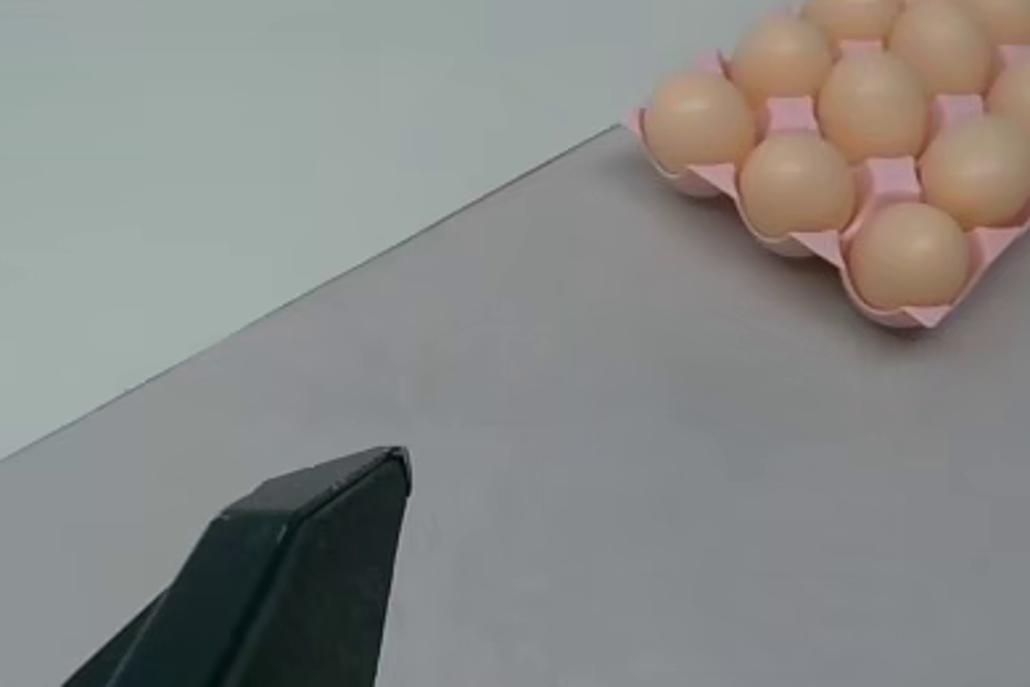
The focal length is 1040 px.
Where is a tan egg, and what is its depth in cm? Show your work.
Pixel: (978, 173)
Opposite edges: (979, 117), (979, 225)
Span in the image = 225 - 117 = 108 px
True span ≈ 3.8 cm
Distance from the camera = focal length * true span / span in the image = 1040 * 3.8 / 108 = 36.6 cm
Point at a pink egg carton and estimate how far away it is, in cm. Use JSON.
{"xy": [891, 180], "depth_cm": 35.9}
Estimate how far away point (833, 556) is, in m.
0.309
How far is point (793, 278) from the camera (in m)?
0.375
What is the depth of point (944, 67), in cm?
38.5
